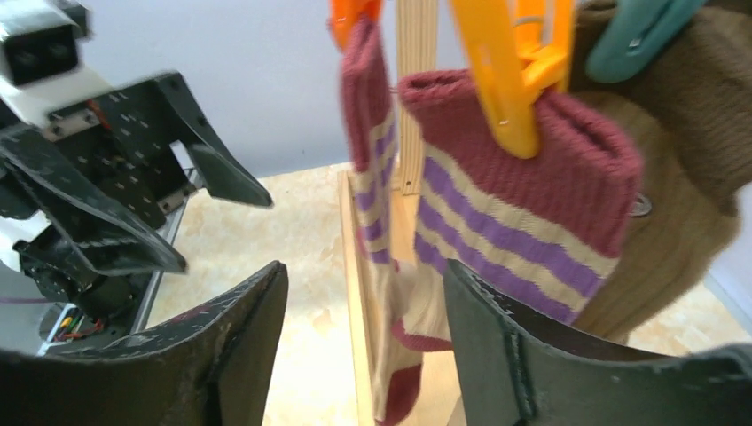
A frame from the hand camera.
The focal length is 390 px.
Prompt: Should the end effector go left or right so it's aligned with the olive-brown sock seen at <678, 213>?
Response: Right

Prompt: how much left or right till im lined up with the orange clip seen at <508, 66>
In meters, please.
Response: Right by 0.035 m

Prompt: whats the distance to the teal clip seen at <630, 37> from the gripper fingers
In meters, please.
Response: Around 0.108 m

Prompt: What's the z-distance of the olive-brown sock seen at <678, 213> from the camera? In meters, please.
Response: Around 0.109 m

